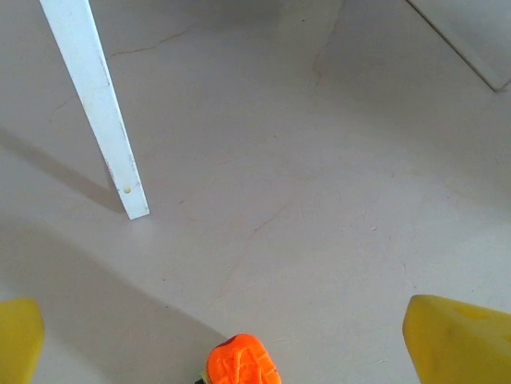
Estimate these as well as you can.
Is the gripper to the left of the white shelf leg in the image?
no

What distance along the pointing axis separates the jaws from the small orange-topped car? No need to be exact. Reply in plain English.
In the pointing direction, the distance still to close between the jaws and the small orange-topped car is 2 centimeters.

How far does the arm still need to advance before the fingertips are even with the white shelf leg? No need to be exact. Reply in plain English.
Along the gripper's pointing direction, the white shelf leg lies ahead of the fingertips by 5 centimeters.

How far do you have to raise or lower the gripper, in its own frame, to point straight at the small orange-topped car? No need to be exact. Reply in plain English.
The up/down offset of the small orange-topped car from the tool axis, in the end effector's frame, is 5 centimeters down.

